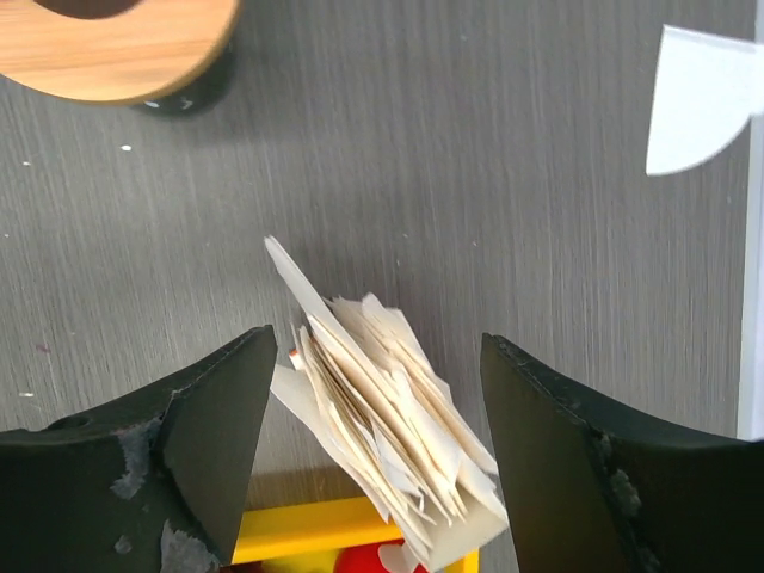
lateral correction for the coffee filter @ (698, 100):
Right
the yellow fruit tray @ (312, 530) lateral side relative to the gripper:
Left
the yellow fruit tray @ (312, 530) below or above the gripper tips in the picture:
Below
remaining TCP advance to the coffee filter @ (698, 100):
29.4 cm
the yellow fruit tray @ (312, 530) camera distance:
33.1 cm
